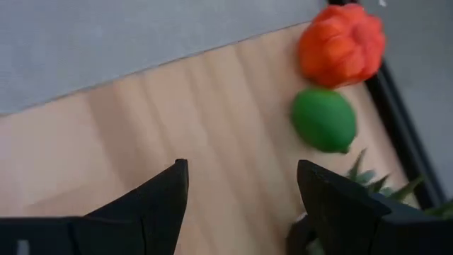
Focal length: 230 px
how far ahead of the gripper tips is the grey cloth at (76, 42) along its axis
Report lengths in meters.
Around 0.115 m.
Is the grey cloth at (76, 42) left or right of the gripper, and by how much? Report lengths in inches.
Left 5.5 in.
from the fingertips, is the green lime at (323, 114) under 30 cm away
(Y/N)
Y.
